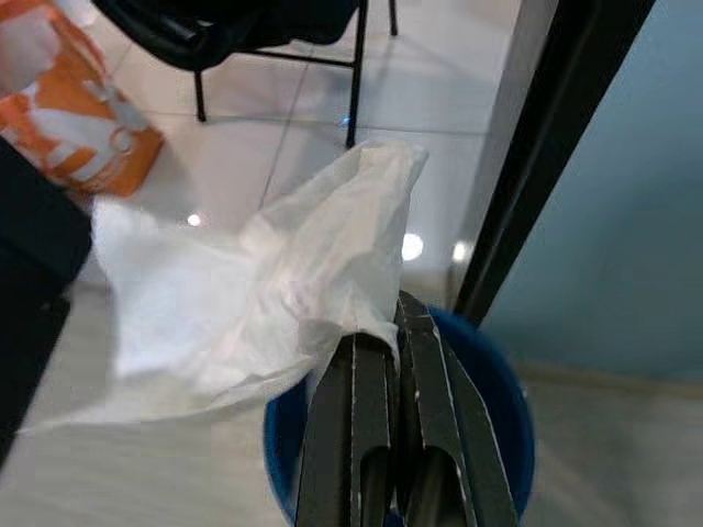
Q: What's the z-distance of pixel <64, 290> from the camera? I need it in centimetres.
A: Roughly 91.7 cm from the viewpoint.
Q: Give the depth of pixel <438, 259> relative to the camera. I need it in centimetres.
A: The depth is 90.3 cm.
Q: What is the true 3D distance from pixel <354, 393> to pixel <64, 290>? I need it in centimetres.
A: Approximately 103.8 cm.
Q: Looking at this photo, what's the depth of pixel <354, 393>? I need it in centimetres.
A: Looks like 6.9 cm.
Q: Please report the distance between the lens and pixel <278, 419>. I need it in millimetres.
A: The camera is 497 mm from pixel <278, 419>.
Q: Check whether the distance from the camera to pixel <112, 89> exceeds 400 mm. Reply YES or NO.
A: YES
